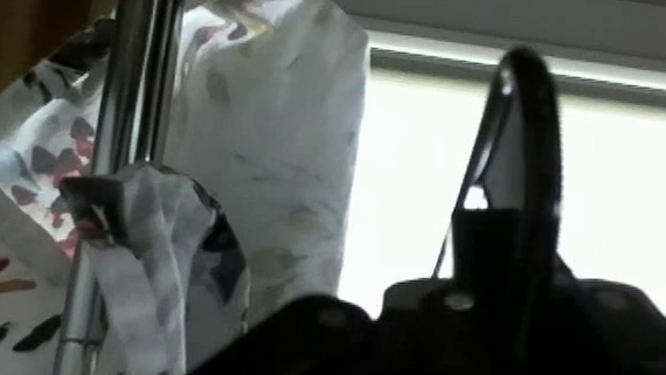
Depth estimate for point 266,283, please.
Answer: Approximately 31.8 cm.
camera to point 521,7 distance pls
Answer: Approximately 148.9 cm.
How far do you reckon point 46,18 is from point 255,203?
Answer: Around 86.7 cm, point to point.
